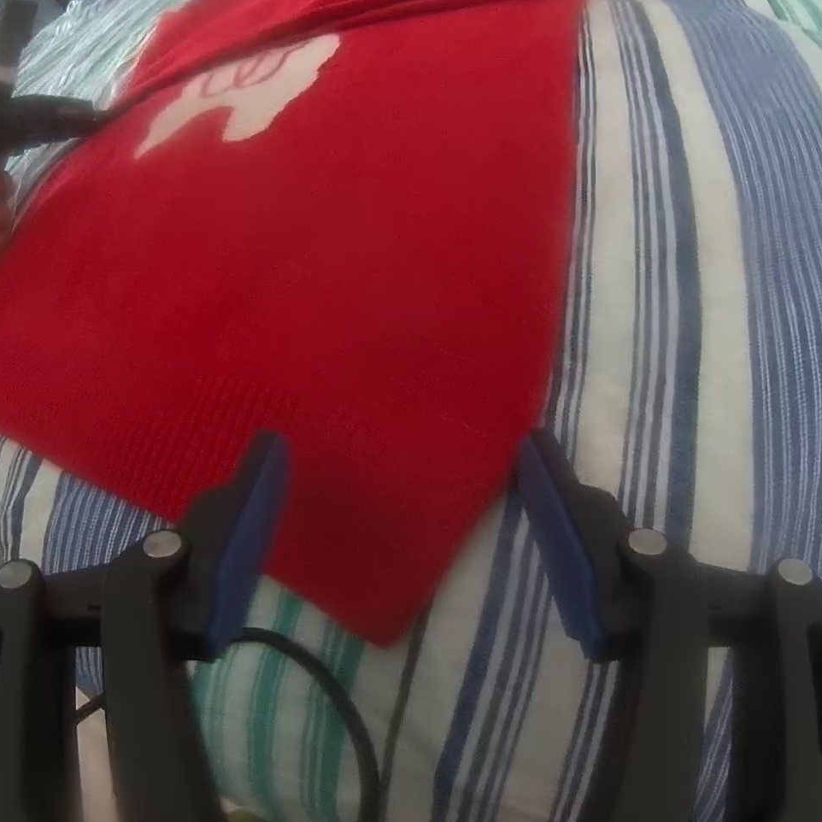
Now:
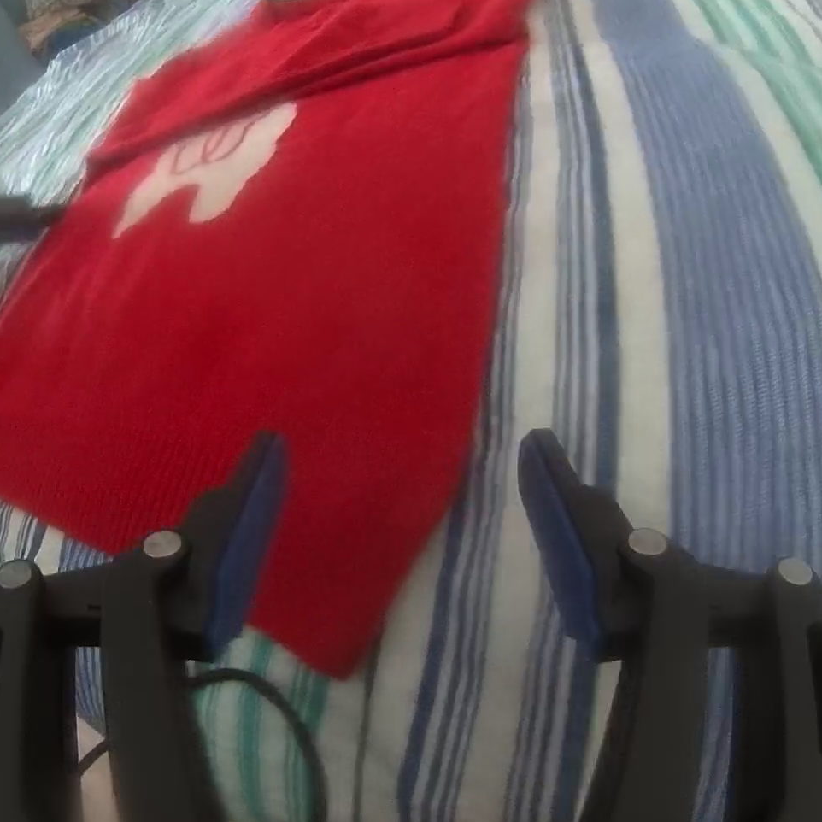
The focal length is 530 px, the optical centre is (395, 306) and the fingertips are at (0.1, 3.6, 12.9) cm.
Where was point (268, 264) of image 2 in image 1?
[312, 184]
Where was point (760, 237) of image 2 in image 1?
out of view
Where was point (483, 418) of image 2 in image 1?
[556, 358]
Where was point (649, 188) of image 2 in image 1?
[723, 140]
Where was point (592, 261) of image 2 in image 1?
[669, 203]
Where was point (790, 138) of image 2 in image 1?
out of view
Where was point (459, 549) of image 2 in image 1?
[525, 502]
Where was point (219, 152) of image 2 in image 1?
[254, 77]
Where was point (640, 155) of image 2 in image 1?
[710, 110]
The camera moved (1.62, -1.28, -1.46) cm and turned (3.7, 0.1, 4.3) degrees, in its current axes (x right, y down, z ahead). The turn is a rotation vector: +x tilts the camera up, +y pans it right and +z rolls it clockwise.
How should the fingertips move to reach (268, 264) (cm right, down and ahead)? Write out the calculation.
Match in image 1: (312, 184)
Lens distortion: small
With the camera's turn undone = (312, 184) rotated by (-3.7, -0.1, -4.3) degrees = (305, 226)
Parallax in y = 226 - 264 = -38 px
Pixels from centre = 226 - 306 = -80 px
Depth = (focal length * move down - pixels from centre * move ahead) / parallax = (530 * (-1.28) - (-80) * (-1.46)) / (-38) = (-678.4 - 116.8) / (-38) = -795.2 / (-38) = 20.9 cm
Right of the camera = (x - centre x) * depth / focal length = (268 - 395) * 20.9 / 530 = -5.0 cm
Down from the camera = (y - centre y) * depth / focal length = (264 - 306) * 20.9 / 530 = -1.7 cm
From the fingertips = (right, down, depth) - fingertips = (-5.0, -1.7, 20.9) - (0.1, 3.6, 12.9) = (-5.1, -5.3, 8.0) cm
Between the fingers? no
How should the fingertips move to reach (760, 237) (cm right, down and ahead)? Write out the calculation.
Match in image 1: out of view, so can't triangulate
Estimated depth: about 13.5 cm
Right of the camera: about 11.3 cm
Down from the camera: about -2.2 cm
From the fingertips = (right, down, depth) - fingertips = (11.3, -2.2, 13.5) - (0.1, 3.6, 12.9) = (11.2, -5.8, 0.6) cm
Between the fingers? no
